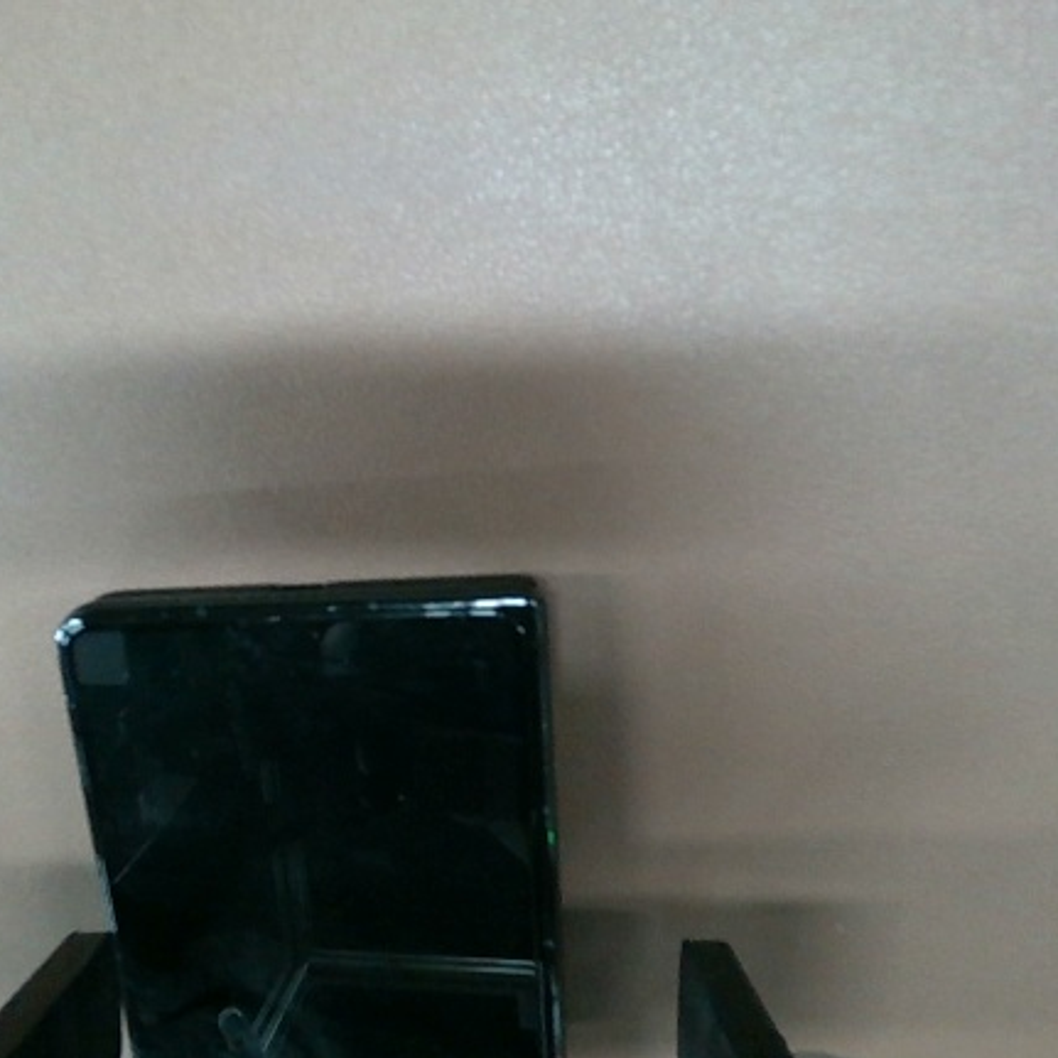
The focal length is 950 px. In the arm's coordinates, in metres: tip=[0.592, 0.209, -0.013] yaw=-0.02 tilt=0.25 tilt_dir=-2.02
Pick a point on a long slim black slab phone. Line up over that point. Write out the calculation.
Long slim black slab phone: pixel (322, 835)
Spot straight below the gripper: (402, 959)
Error right in the image ~ -0.007 m
Error up in the image ~ 0.036 m
Image right, in the arm's axes = (cos(yaw), sin(yaw)) = (cos(-0.02), sin(-0.02)) = (1.000, -0.020)
Image up, in the arm's axes = (-sin(yaw), cos(yaw)) = (0.020, 1.000)
Move = error right * image right + error up * image up = -0.007 * (1.000, -0.020) + 0.036 * (0.020, 1.000) = (-0.006, 0.036) m
New position = tip + move = (0.592, 0.209) + (-0.006, 0.036) = (0.586, 0.245) m
Length of the move = sqrt((-0.006)**2 + 0.036**2) = 0.036 m
Lined up already (within 0.02 m)? 0.036 >= 0.02, so no
